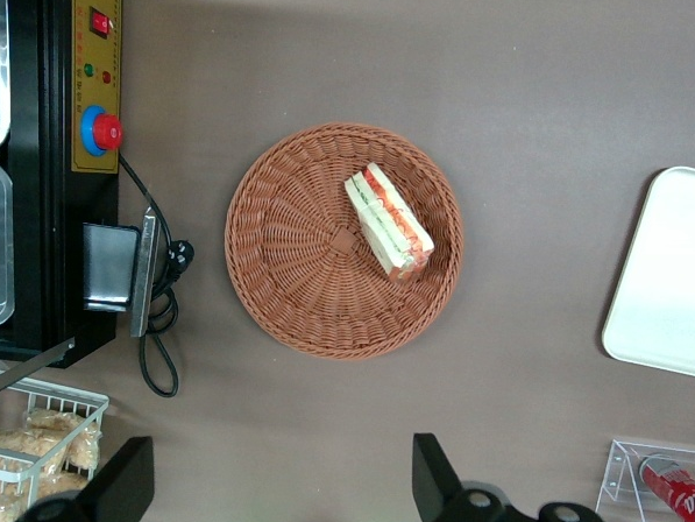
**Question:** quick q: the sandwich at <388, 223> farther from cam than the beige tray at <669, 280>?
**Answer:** No.

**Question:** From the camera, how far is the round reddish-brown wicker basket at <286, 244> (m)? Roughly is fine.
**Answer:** 0.59 metres.

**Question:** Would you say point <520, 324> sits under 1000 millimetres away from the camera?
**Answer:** Yes.

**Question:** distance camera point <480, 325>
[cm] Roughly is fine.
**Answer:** 62 centimetres.

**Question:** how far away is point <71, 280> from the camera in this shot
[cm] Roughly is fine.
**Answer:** 52 centimetres.

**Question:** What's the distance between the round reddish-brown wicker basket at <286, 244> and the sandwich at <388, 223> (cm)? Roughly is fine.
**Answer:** 16 centimetres.

